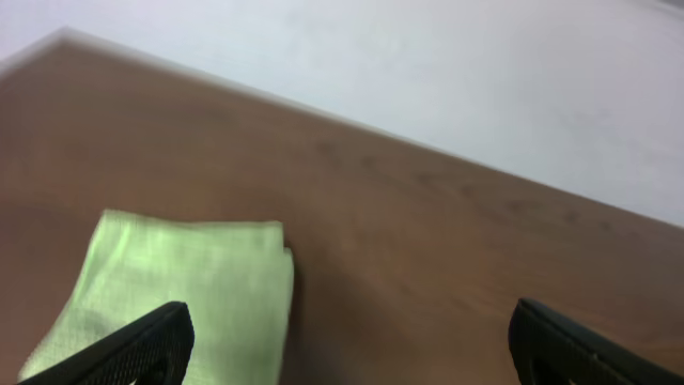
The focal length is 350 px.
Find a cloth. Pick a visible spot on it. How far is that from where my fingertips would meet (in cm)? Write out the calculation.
Where the fingertips would meet: pixel (341, 316), depth ≈ 9.5 cm
Cloth: pixel (215, 266), depth ≈ 31.4 cm
Forward = object depth - fingertip depth = 31.4 - 9.5 = 21.9 cm
Right of the fingertips ≈ -11.6 cm
Down from the fingertips ≈ 3.3 cm
Distance = sqrt(forward^2 + right^2 + down^2) = sqrt(21.9^2 + (-11.6)^2 + 3.3^2) = 25.0 cm
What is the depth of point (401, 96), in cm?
69.2
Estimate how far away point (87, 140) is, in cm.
50.6
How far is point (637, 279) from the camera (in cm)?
63.5
